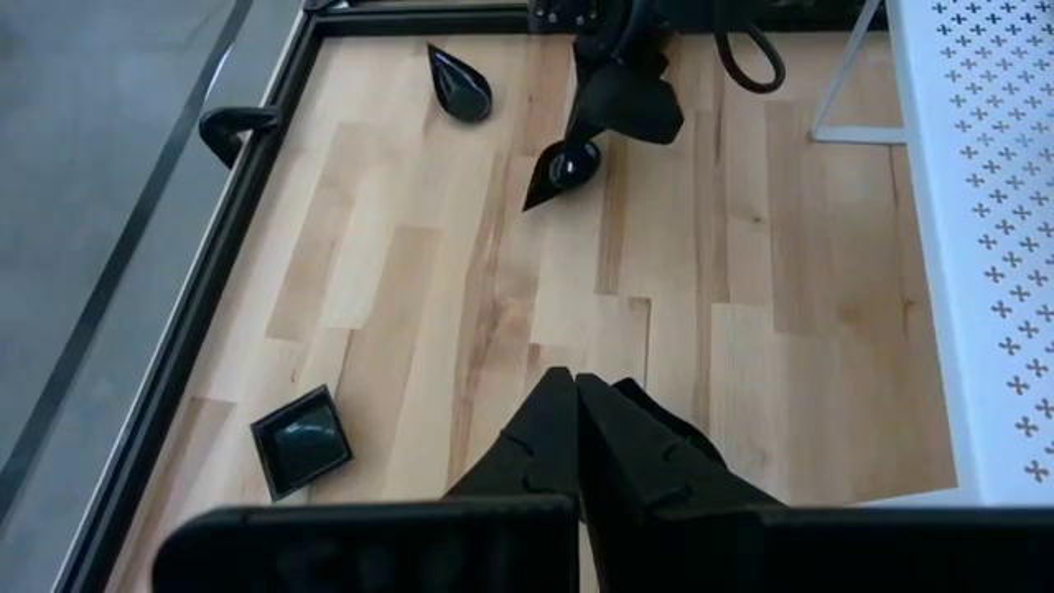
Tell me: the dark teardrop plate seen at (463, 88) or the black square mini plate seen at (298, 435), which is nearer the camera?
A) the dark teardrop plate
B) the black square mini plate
B) the black square mini plate
